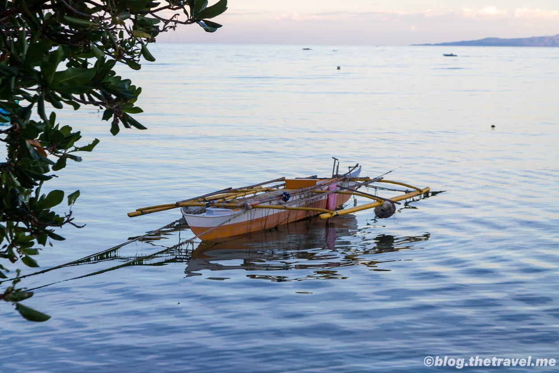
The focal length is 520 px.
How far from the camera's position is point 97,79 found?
11.5 ft

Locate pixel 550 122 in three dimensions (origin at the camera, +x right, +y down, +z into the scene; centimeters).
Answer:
(1648, -392, 3181)

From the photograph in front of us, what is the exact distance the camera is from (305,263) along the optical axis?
35.2 feet

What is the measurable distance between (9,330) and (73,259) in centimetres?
304

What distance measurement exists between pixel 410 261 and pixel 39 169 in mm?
8522

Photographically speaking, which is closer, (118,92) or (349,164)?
(118,92)

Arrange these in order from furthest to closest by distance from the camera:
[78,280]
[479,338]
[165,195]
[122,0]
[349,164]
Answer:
[349,164], [165,195], [78,280], [479,338], [122,0]

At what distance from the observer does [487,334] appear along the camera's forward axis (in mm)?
7475

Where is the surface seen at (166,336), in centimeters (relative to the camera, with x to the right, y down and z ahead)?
(-161, 214, 745)

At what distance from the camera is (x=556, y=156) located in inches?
864

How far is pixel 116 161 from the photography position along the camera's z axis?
21175mm

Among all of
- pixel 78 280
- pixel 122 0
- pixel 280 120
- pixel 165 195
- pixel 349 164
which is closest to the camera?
pixel 122 0

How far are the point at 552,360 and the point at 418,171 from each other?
530 inches

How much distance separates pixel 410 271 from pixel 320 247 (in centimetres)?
244

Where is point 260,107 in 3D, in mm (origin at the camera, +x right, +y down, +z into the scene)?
(-1452, -6048, 39953)

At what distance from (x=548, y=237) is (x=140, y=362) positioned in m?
9.60

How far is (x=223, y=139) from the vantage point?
87.7 ft

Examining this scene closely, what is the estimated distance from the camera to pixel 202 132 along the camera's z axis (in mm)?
28617

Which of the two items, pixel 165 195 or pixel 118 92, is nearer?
pixel 118 92

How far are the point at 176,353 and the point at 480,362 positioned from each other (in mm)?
3995

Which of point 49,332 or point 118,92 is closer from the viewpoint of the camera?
point 118,92

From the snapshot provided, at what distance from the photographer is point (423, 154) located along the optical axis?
2300 centimetres

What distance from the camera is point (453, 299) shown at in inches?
341
